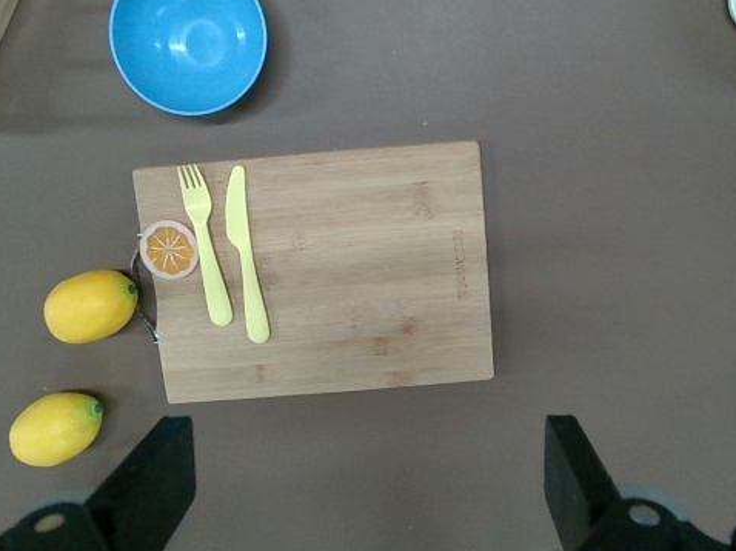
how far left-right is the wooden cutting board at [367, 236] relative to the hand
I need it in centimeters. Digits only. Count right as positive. -3.0
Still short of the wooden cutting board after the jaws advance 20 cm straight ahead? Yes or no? Yes.
